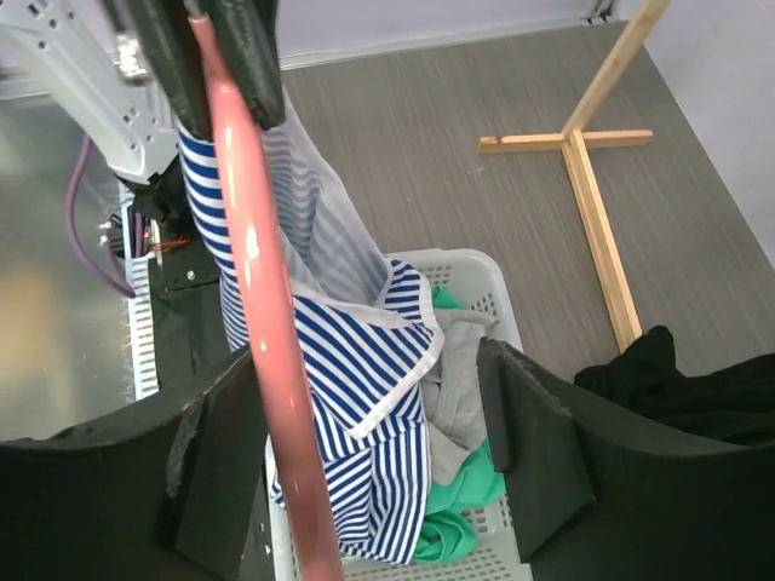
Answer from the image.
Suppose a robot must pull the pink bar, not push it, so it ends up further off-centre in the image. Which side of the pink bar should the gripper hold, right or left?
left
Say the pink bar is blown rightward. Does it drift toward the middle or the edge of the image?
the middle
